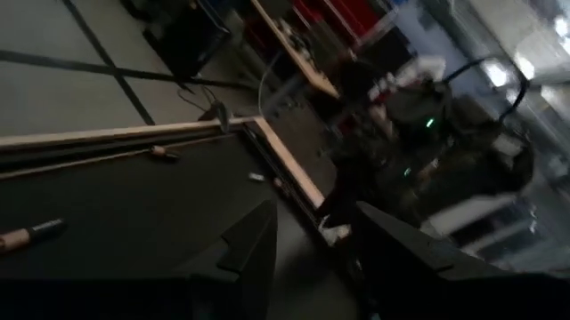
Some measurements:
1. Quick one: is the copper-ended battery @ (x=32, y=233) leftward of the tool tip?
Yes.
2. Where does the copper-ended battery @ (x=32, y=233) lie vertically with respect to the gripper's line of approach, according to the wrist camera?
Down 0.088 metres.
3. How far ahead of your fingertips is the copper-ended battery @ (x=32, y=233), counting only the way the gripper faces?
0.116 metres.
